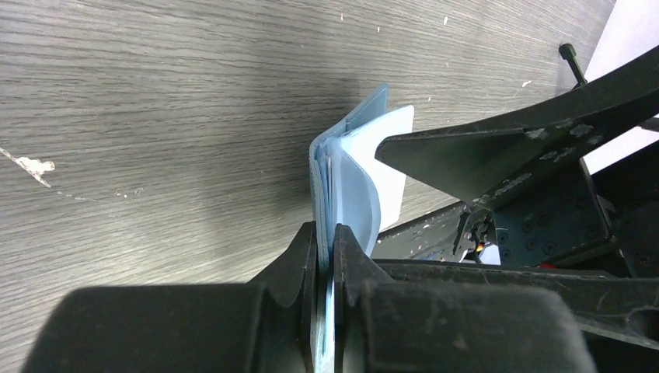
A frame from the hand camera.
The offset in depth of point [246, 243] relative to point [650, 198] is 3.1 in.
The offset in depth of point [224, 201] relative to point [627, 179] is 1.9 in.
The offset in depth of point [480, 116] relative to point [238, 78] is 8.2 in.
The camera sees point [275, 141] at a depth of 7.8 in.
